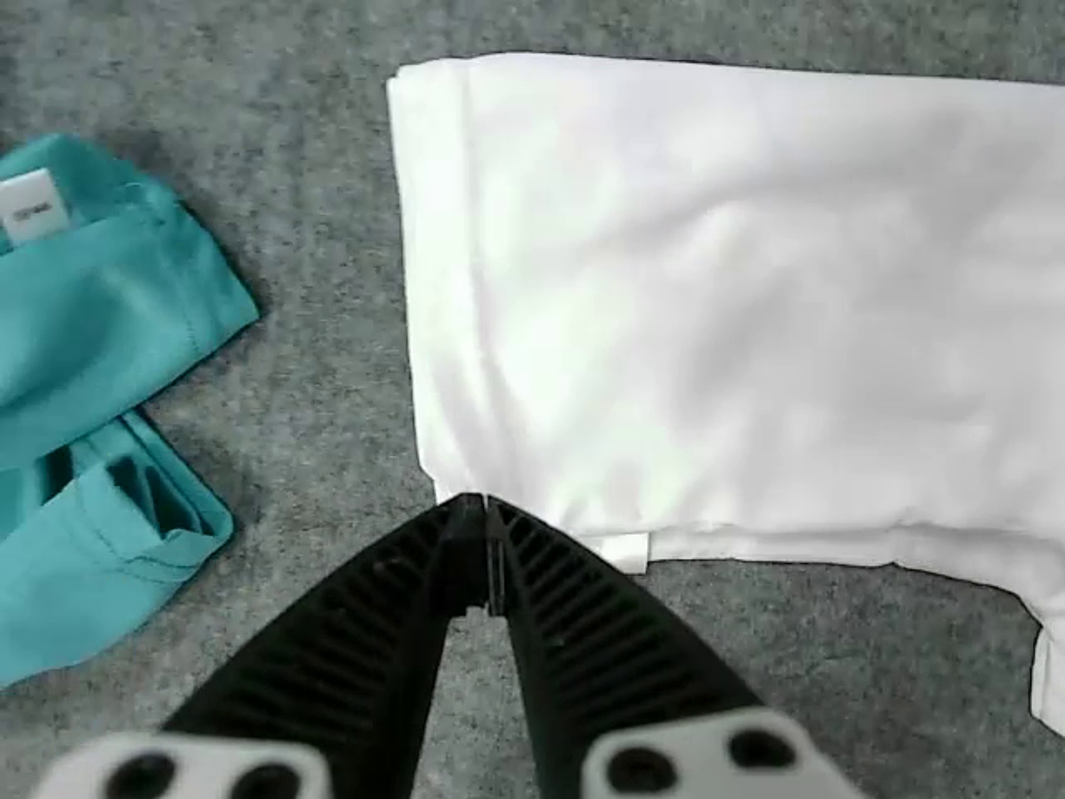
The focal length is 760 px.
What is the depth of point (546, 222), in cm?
22.1
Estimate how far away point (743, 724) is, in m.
0.077
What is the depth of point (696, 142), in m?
0.218
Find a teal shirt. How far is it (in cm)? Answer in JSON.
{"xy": [100, 335], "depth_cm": 20.3}
